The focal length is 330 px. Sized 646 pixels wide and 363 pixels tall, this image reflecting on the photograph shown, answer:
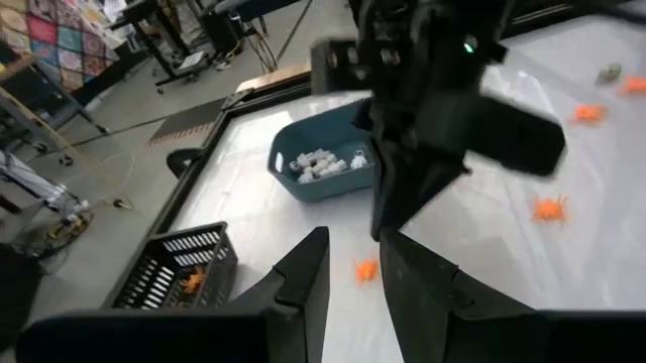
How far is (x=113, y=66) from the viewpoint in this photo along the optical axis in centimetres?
503.3

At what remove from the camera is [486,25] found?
18.9 cm

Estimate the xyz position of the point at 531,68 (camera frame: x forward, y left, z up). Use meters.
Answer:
(0.421, -0.267, 0.152)

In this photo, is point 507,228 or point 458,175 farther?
point 507,228

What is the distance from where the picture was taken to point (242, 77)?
3.44 m

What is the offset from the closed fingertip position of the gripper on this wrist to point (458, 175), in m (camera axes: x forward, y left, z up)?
(0.096, -0.074, 0.024)

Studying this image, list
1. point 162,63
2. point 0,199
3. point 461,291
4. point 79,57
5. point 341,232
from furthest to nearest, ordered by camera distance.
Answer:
1. point 79,57
2. point 162,63
3. point 0,199
4. point 341,232
5. point 461,291

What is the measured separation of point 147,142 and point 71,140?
179.4 cm

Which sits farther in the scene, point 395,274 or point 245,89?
point 245,89

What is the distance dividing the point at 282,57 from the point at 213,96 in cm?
81.0

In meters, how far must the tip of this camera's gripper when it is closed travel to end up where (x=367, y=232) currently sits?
0.23

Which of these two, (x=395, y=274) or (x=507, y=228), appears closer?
(x=395, y=274)

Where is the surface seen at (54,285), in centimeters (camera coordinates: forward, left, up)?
(200.7, 168.8, -63.0)

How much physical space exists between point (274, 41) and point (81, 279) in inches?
118.39

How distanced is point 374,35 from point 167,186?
2493 mm

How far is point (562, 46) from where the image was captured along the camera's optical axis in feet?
1.40

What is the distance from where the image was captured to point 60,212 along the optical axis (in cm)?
269.0

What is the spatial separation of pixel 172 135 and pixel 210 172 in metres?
2.81

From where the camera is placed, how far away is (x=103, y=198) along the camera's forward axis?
264.3cm

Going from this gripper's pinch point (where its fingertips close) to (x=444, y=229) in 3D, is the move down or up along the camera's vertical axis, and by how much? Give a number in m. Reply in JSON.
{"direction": "down", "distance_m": 0.022}

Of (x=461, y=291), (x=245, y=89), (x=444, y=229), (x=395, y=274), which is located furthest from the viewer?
(x=245, y=89)

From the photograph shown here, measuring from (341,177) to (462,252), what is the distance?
0.474 feet

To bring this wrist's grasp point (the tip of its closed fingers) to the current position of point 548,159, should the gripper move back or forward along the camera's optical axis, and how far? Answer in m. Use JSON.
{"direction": "forward", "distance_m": 0.030}

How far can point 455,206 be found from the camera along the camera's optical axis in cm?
31.4

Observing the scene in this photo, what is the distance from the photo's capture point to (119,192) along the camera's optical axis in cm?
260.7

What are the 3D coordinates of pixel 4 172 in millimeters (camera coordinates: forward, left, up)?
(2562, 2542, 92)

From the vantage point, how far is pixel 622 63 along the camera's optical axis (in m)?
0.37
